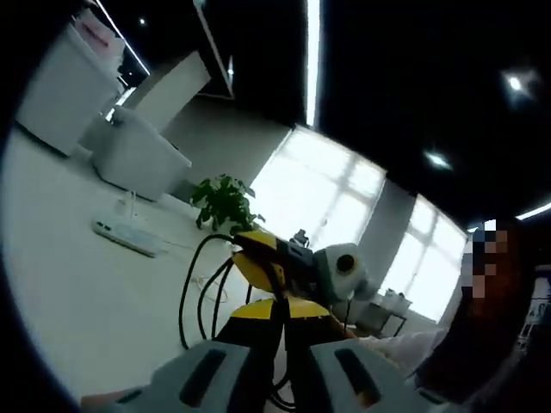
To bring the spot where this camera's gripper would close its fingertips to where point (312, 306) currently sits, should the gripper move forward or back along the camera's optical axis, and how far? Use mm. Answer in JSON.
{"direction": "back", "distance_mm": 35}

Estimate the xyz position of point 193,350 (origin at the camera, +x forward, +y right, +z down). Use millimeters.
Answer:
(46, -32, 52)

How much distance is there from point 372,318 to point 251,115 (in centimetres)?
418.0

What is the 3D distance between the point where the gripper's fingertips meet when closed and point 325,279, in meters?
0.122

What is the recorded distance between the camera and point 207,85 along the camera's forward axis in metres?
3.028

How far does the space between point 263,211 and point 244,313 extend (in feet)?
8.745

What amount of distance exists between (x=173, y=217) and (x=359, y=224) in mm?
2591

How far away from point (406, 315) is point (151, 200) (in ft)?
12.373

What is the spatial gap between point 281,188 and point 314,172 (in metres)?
0.584

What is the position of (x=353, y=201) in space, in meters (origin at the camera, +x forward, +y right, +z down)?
(2.721, 1.137, -0.133)

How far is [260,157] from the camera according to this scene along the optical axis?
289.1 cm

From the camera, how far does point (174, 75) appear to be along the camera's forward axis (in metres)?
1.835

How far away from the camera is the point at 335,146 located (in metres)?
2.919

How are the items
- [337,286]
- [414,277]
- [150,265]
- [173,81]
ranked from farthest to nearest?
[414,277], [173,81], [150,265], [337,286]

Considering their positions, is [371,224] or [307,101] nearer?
[307,101]

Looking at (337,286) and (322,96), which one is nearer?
(337,286)

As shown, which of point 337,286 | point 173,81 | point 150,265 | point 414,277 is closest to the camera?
point 337,286

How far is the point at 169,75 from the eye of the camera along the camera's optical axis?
1.756m

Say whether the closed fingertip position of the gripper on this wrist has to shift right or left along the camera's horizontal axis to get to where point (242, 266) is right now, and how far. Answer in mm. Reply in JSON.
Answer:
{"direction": "left", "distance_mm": 34}

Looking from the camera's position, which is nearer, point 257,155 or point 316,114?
point 316,114

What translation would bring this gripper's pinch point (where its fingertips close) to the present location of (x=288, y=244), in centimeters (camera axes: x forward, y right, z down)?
(9.3, 1.1, -0.9)

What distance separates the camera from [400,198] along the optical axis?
2722 mm

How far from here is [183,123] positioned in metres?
3.268

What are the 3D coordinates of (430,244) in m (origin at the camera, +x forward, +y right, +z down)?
(2.503, 2.766, 0.644)

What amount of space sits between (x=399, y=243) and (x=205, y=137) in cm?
400.8

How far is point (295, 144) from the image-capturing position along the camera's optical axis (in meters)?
2.968

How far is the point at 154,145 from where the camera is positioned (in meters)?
0.499
